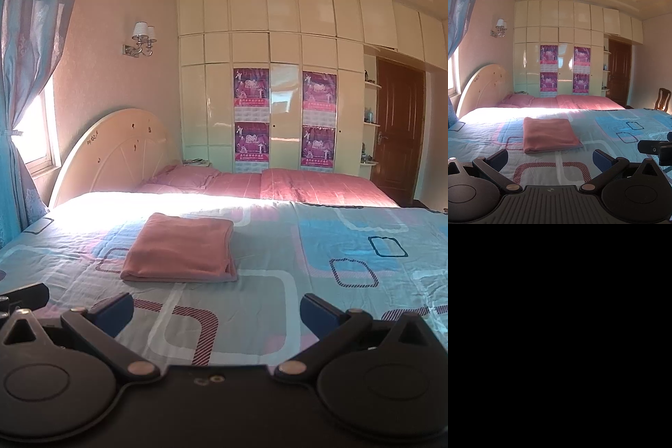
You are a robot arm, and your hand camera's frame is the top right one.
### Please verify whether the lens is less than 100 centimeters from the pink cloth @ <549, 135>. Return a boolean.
true

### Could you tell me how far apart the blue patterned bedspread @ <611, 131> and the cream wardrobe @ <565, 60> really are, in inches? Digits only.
97.2

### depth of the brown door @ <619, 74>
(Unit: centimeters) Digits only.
351.3

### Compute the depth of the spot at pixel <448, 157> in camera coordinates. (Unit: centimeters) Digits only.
37.4

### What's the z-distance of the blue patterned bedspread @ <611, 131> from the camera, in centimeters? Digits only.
71.9

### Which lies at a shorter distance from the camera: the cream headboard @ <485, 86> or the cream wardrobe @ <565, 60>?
cream headboard

